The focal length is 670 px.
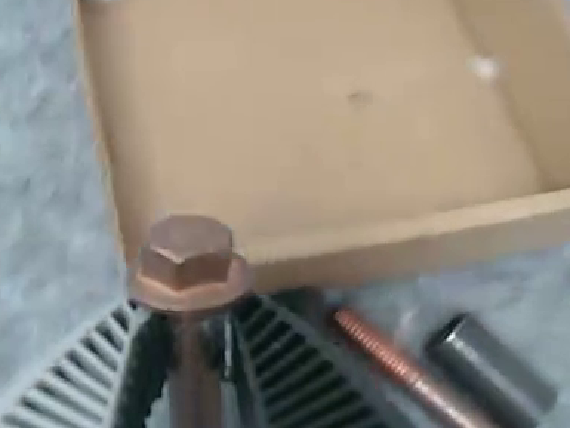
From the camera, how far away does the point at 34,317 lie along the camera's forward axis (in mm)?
181

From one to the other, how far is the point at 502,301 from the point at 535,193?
0.046 m

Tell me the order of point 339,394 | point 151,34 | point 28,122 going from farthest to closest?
point 151,34 > point 28,122 > point 339,394

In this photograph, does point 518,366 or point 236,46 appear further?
point 236,46

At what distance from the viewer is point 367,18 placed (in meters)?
0.258

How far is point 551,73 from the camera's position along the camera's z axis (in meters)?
0.239

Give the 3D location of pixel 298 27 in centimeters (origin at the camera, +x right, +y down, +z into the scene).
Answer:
(0.5, -6.8, 24.8)

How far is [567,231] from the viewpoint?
21.6 cm

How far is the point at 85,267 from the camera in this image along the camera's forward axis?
191 millimetres

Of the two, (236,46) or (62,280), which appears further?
(236,46)

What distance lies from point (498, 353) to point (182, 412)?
0.106m

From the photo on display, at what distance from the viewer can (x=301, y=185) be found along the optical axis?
0.718 ft

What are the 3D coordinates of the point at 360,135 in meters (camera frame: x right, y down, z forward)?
(0.026, -0.027, 0.234)

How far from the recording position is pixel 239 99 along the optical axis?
227mm

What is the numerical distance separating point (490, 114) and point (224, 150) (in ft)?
0.338

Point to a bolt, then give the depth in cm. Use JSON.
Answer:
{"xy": [193, 268], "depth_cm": 10.4}

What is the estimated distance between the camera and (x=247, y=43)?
0.238 m
